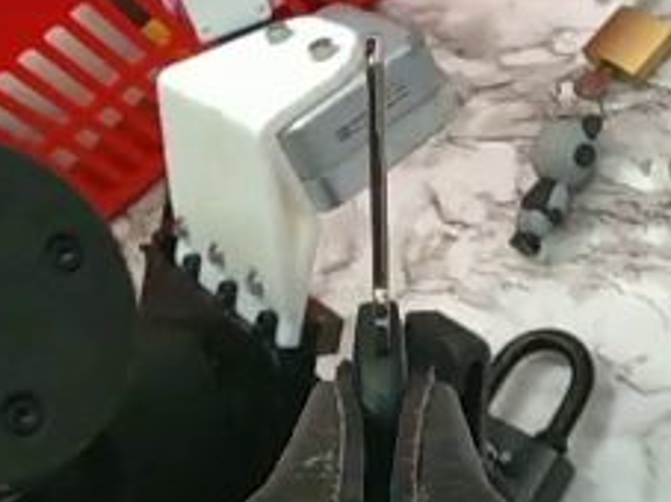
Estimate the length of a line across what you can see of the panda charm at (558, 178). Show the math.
True span: about 4.7 cm
Opposite edges: (546, 238), (572, 117)
Span in the image = sqrt((572 - 546)^2 + (238 - 117)^2) = 124 px
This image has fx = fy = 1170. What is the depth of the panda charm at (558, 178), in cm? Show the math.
Depth = focal length * true span / span in the image = 1170 * 4.7 / 124 = 44.3 cm
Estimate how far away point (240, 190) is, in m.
0.255
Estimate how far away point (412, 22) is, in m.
0.546
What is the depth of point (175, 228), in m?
0.296
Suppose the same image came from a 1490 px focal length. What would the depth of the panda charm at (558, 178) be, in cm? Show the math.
Depth = focal length * true span / span in the image = 1490 * 4.7 / 124 = 56.5 cm
